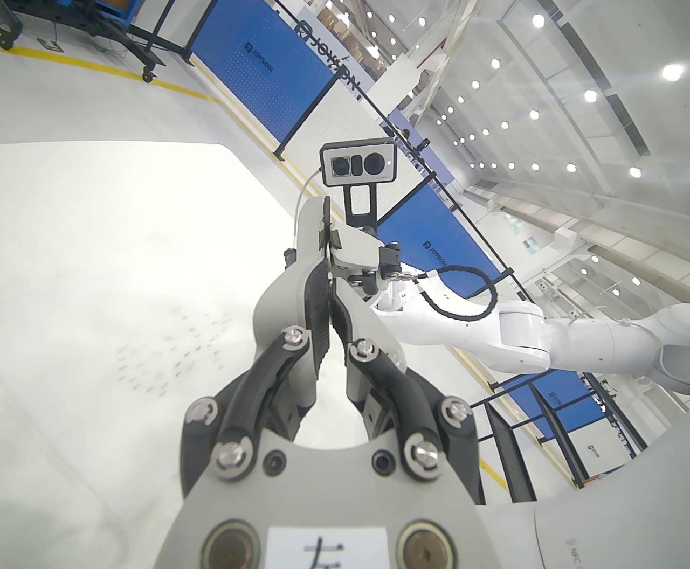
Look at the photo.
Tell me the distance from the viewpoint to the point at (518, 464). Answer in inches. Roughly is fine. 71 inches
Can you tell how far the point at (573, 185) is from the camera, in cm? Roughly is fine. 476 centimeters
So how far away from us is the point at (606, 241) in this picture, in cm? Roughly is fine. 423 centimeters
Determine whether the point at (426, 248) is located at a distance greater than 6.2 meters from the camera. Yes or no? No
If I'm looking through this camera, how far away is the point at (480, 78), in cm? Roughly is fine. 480 centimeters
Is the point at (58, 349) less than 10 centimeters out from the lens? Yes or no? No
